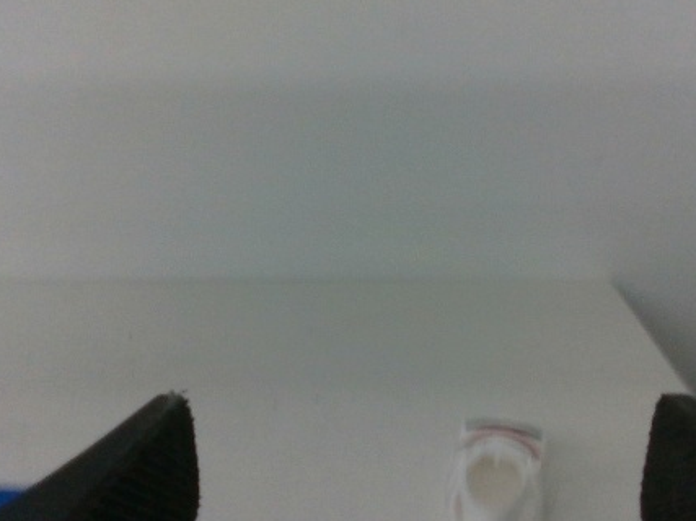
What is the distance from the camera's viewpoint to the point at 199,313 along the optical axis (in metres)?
0.609

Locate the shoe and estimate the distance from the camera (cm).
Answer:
[497,482], 36.0 cm

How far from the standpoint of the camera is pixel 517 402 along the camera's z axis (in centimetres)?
47.2

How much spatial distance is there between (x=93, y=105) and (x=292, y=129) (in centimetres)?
16.3

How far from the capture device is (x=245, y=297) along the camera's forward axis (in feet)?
2.091

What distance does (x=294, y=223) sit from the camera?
646 millimetres

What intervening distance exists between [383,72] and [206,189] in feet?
0.595

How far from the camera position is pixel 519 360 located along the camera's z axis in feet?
1.711

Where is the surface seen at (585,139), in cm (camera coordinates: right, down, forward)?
(19.8, -10.1, 60.8)

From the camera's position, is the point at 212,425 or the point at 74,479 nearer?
the point at 74,479

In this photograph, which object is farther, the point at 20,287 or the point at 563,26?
the point at 20,287

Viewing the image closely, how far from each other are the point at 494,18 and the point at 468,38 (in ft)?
0.080

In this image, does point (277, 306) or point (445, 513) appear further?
point (277, 306)

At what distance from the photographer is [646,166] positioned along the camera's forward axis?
61.7cm

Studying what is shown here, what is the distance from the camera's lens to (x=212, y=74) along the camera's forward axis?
0.597 metres

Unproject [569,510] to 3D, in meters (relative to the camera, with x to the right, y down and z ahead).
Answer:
(0.114, 0.129, 0.377)

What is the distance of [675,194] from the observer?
62.5 centimetres

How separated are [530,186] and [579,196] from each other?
0.044 m
